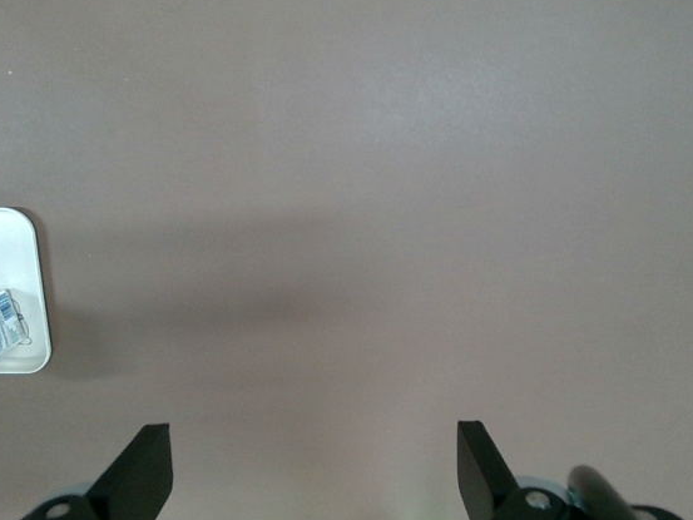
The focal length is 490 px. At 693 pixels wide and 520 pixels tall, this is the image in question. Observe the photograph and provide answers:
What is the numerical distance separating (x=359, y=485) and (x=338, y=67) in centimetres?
54.8

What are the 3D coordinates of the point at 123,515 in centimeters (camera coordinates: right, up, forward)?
(-5.5, -6.3, 11.8)

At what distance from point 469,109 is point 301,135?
0.198m

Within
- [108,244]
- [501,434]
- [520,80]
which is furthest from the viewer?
[501,434]

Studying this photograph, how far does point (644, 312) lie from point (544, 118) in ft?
0.911

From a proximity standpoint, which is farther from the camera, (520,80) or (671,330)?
(671,330)

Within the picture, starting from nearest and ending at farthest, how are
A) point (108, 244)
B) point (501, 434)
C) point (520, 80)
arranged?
point (520, 80)
point (108, 244)
point (501, 434)

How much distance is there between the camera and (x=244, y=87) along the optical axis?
55.9 centimetres

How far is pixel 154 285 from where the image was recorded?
615 millimetres

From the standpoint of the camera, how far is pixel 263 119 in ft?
1.857

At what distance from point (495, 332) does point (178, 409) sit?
43.1 centimetres

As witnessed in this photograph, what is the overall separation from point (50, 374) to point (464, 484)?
0.670m

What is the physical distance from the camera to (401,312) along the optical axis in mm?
615

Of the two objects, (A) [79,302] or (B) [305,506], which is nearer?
(A) [79,302]

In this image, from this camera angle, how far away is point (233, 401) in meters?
0.648

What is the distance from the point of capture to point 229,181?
0.583 meters

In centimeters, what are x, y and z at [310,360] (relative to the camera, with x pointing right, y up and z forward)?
(-4.7, -13.0, 63.2)

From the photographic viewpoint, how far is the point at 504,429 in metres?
0.648

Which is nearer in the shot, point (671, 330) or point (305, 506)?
point (671, 330)

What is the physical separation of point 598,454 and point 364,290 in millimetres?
393

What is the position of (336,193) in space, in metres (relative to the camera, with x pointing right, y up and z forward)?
(-0.012, 0.080, 0.583)

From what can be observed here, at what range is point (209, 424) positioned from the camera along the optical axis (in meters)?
0.657

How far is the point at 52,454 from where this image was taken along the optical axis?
0.674 metres
